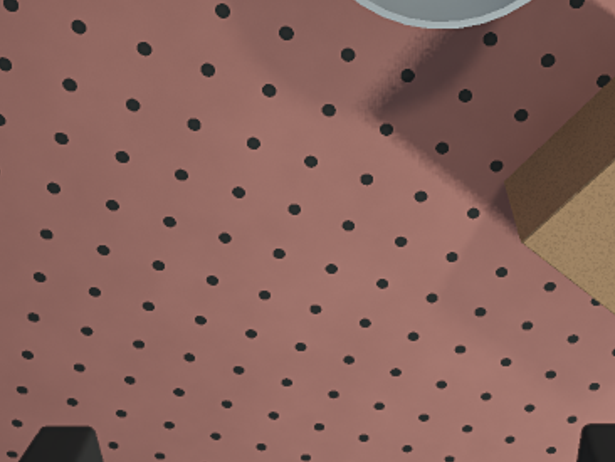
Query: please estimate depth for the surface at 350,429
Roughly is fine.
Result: 49 centimeters
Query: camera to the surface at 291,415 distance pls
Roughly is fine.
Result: 49 centimeters
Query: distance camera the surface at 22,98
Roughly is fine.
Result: 39 centimeters
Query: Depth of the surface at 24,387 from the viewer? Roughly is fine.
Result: 50 centimeters
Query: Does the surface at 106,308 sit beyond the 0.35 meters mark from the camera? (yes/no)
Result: yes
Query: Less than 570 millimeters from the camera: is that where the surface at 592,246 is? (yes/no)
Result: yes
